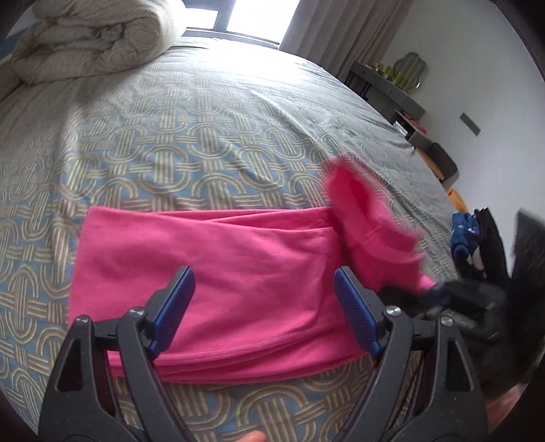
> Let me know the depth of pixel (98, 187).
A. 34.5cm B. 19.4cm
B
> Guess how far pixel (197, 100) is from the lens.
A. 34.8cm B. 110.9cm C. 62.1cm
A
> In this image, which is closer: pixel (295, 251) or pixel (292, 315)?
A. pixel (292, 315) B. pixel (295, 251)
A
> Depth reading at pixel (208, 193)?
A. 11.9cm B. 45.8cm C. 23.3cm D. 6.0cm
C
> Checking: how far is pixel (327, 261) from my camera right now?
A. 10.4cm B. 39.5cm C. 20.3cm
C
> Checking: how far is pixel (98, 209) from my camera right now?
A. 6.5cm B. 10.1cm C. 15.7cm D. 4.2cm
C
